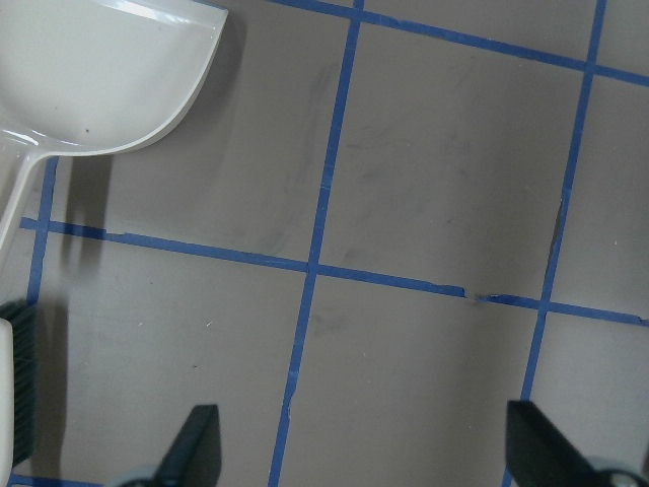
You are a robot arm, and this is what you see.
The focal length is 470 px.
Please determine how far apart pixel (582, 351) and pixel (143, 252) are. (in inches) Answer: They're about 17.4 inches apart.
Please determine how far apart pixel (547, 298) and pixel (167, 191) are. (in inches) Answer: They're about 15.0 inches apart.
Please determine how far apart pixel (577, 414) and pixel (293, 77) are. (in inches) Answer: They're about 17.4 inches apart.
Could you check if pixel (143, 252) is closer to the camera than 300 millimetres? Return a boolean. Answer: false
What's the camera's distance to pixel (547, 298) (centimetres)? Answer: The depth is 46.9 centimetres.
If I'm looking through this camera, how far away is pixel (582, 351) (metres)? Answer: Approximately 0.478 metres.
